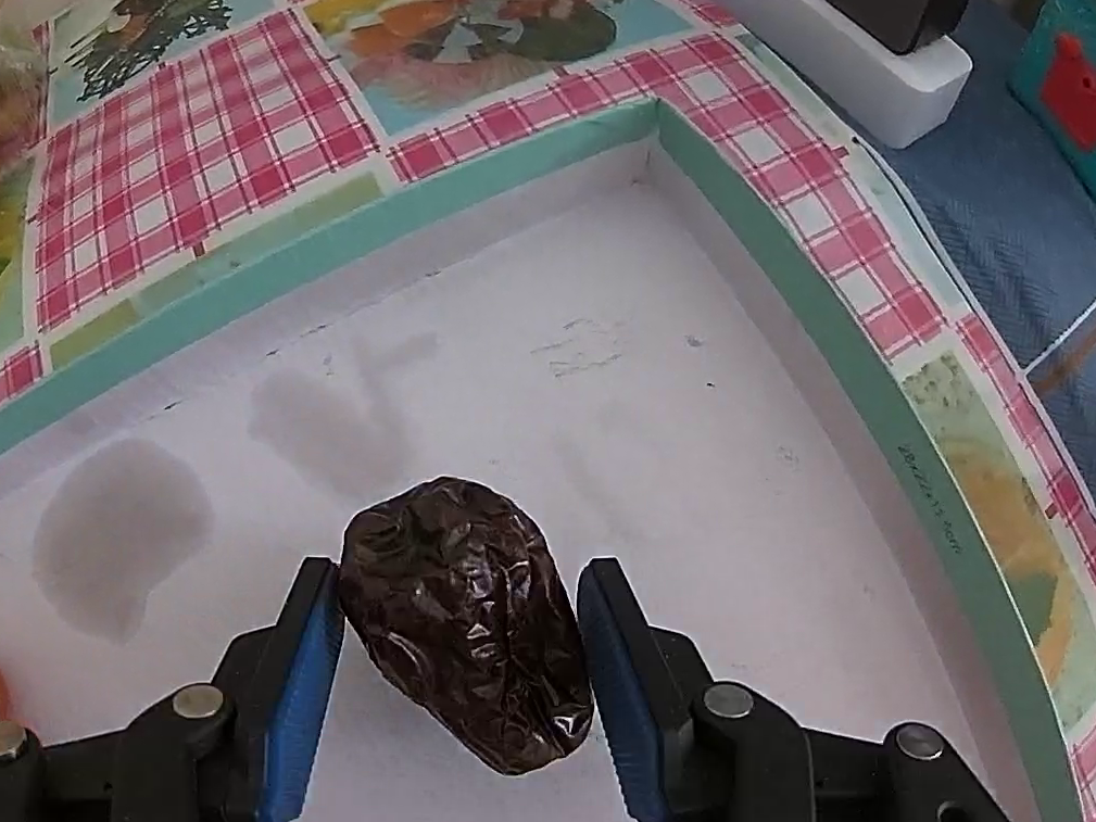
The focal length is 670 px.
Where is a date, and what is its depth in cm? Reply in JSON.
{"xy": [471, 621], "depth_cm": 10.4}
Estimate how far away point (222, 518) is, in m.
0.156
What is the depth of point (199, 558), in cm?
15.3
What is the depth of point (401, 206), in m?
0.151
